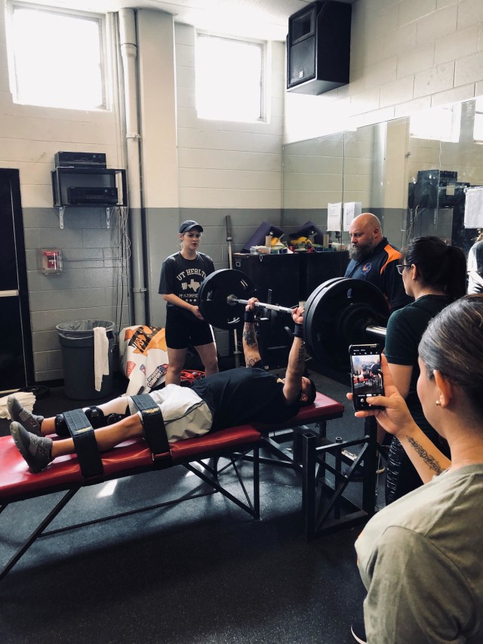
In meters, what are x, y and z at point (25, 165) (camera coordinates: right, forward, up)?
(-1.82, 4.15, 1.32)

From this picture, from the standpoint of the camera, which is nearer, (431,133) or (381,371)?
(381,371)

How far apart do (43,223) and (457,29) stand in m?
3.46

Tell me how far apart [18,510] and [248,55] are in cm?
454

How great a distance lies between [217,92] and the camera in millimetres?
4855

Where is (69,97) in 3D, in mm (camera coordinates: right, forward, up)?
(-1521, 4348, 1977)

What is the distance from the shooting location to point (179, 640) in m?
1.74

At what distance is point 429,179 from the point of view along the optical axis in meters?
3.40

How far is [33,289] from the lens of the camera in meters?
4.34

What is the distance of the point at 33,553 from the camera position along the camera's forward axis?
2.23m

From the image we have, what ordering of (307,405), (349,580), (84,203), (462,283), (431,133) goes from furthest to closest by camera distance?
(84,203)
(431,133)
(307,405)
(349,580)
(462,283)

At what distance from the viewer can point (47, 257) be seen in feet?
14.1

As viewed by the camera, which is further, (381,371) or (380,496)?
(380,496)

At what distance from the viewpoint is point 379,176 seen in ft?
13.1

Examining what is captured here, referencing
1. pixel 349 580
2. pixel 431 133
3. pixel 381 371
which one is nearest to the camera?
pixel 381 371

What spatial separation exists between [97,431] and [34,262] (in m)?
2.61

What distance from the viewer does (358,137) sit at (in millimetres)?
4113

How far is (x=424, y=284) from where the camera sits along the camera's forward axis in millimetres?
1632

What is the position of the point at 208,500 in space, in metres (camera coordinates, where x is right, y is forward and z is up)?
(-0.18, 2.64, -0.96)

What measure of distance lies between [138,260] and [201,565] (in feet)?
10.1

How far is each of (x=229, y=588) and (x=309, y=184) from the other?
382cm

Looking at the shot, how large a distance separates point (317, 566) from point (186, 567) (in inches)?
22.2

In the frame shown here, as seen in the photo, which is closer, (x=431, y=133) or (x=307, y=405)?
(x=307, y=405)
